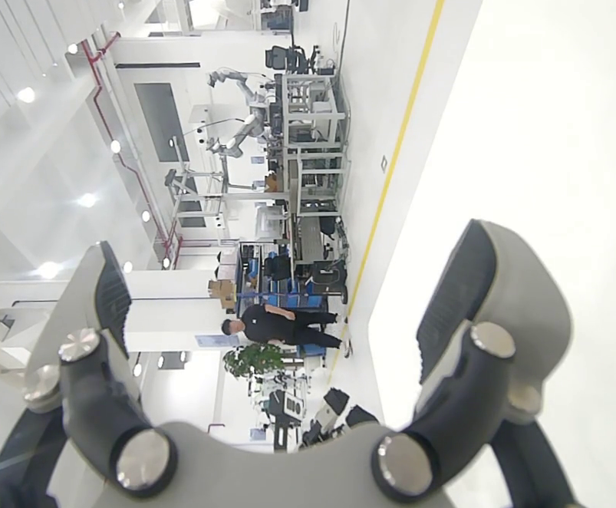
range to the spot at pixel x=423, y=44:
2.1 m
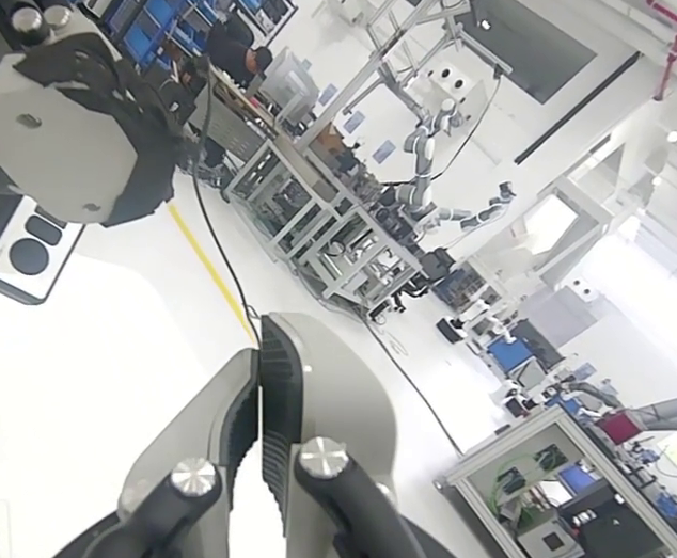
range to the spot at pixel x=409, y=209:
4.4 m
